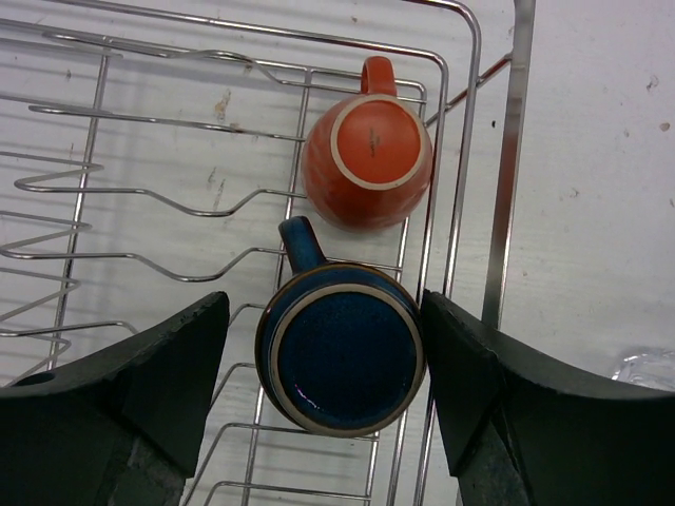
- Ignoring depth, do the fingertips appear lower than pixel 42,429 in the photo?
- No.
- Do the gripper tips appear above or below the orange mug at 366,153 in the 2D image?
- Below.
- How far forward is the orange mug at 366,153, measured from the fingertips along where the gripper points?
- Around 55 millimetres.
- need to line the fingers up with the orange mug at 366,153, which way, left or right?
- Right.
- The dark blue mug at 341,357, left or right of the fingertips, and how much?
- Right 7 millimetres.
